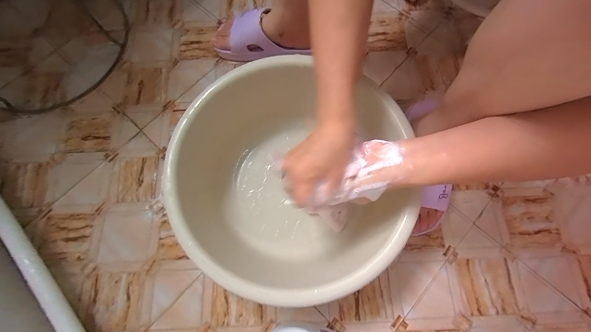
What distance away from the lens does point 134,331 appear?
1.376 feet

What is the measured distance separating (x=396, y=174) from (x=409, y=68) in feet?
1.233

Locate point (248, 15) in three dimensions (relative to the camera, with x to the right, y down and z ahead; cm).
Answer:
(-9.5, -30.8, 52.4)

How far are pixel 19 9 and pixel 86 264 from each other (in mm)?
626

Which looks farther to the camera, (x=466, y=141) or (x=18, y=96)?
(x=18, y=96)

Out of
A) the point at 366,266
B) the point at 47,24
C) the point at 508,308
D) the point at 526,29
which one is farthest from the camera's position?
the point at 47,24

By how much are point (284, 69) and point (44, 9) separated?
628mm

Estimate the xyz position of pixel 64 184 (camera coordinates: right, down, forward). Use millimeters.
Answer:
(-439, 35, 487)

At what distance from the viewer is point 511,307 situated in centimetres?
42.6

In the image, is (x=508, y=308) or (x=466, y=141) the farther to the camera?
(x=508, y=308)

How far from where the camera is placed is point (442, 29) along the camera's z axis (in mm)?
589

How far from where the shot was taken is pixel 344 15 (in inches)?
11.23

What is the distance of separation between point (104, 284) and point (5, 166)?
0.319 m

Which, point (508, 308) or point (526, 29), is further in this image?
point (508, 308)

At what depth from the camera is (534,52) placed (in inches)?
7.38

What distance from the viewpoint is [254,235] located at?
0.459 m

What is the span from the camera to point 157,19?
1.967 ft

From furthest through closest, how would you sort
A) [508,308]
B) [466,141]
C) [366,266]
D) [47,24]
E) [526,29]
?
[47,24], [508,308], [366,266], [466,141], [526,29]

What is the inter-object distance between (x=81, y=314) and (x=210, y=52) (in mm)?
548

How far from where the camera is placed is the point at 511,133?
25.3cm

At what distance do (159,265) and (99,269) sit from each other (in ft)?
0.339

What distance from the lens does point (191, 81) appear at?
561 mm

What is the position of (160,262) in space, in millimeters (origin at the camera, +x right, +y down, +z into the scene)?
(-237, 171, 451)
